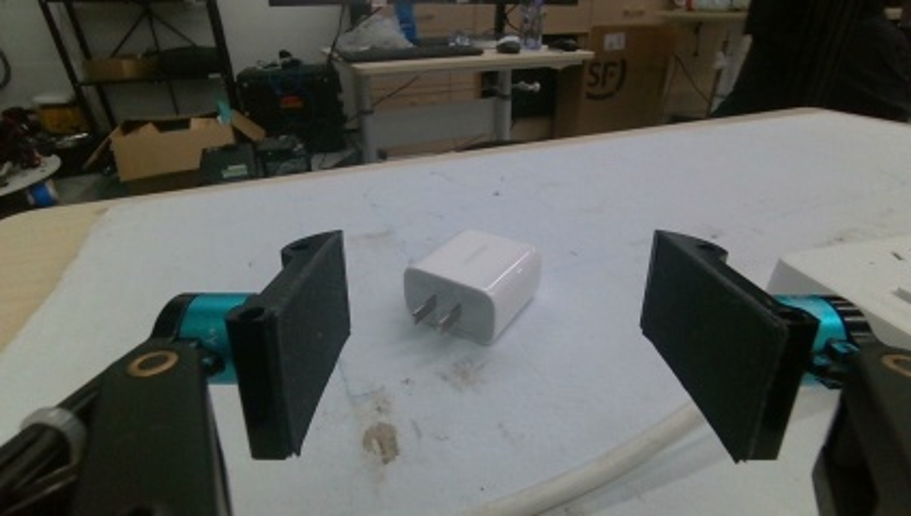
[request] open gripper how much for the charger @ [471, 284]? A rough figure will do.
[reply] Looks like 5 centimetres.
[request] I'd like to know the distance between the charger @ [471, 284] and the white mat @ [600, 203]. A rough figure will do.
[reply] About 18 centimetres apart.
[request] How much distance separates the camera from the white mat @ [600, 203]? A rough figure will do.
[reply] The camera is 34 centimetres from the white mat @ [600, 203].
